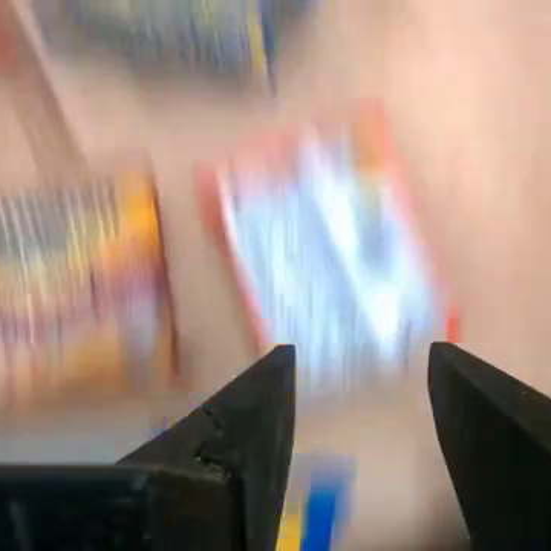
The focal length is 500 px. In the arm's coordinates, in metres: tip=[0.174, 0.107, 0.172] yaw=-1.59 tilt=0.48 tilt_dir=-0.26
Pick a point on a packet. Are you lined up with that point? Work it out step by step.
Packet: at (29, 265)
Spot straight below the gripper: (292, 344)
Error right in the picture ≈ -0.133 m
Error up in the picture ≈ 0.038 m
Picture right, in the arm's axes = (cos(yaw), sin(yaw)) = (cos(-1.59), sin(-1.59)) = (-0.019, -1.000)
Picture up, in the arm's axes = (-sin(yaw), cos(yaw)) = (1.000, -0.019)
Move = error right × picture right + error up × picture up = -0.133 × (-0.019, -1.000) + 0.038 × (1.000, -0.019) = (0.041, 0.132) m
Target = tip + move = (0.174, 0.107) + (0.041, 0.132) = (0.215, 0.239) m
Distance to move = √(0.041² + 0.132²) = 0.138 m
Lined up (within 0.02 m)? 0.138 ≥ 0.02, so no
